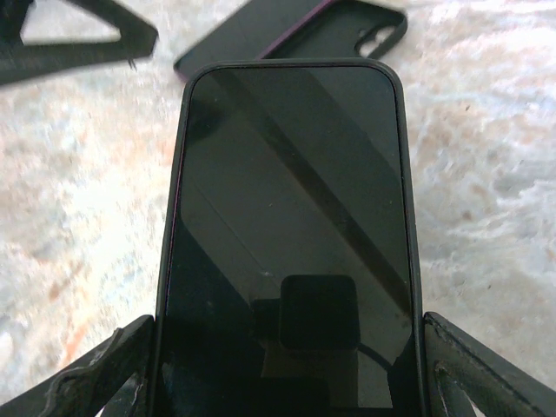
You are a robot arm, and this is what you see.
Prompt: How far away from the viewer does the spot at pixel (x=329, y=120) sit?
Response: 0.108 meters

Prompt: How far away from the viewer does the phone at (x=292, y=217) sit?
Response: 0.100 meters

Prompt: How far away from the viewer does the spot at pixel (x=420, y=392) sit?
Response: 0.085 meters

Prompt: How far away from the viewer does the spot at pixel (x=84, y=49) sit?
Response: 0.145 meters

